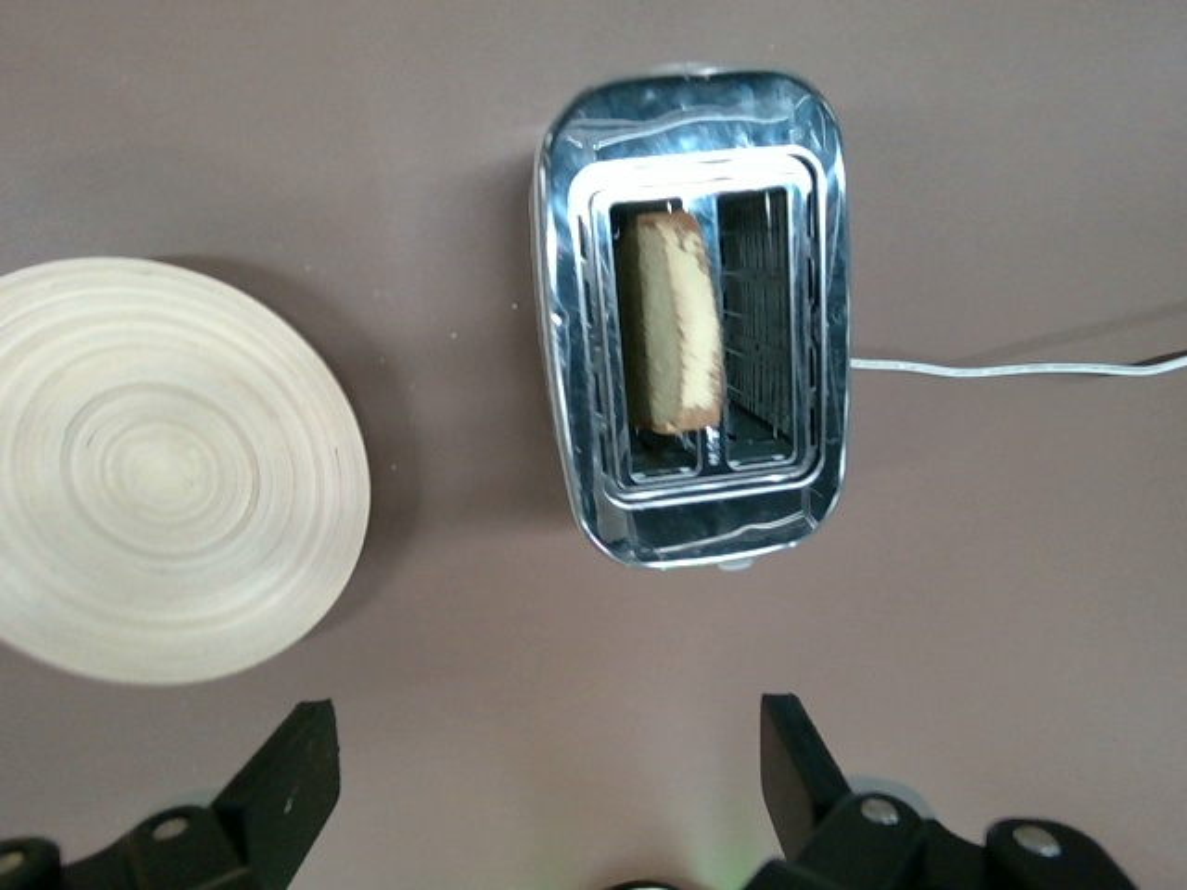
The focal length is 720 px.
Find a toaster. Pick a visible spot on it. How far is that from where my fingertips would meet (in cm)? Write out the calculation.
Where the fingertips would meet: at (550, 709), depth ≈ 16.4 cm
Toaster: at (829, 279), depth ≈ 36.2 cm
Ahead = object depth − fingertip depth = 36.2 − 16.4 = 19.8 cm
Right of the fingertips ≈ 12.8 cm
Down from the fingertips ≈ -14.5 cm
Distance = √(ahead² + right² + down²) = √(19.8² + 12.8² + (-14.5)²) = 27.7 cm
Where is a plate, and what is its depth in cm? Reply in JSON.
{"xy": [160, 466], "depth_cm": 49.7}
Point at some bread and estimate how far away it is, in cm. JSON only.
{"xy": [670, 321], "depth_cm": 32.3}
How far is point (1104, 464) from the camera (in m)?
0.611
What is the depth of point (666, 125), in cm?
33.0
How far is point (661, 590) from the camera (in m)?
0.592
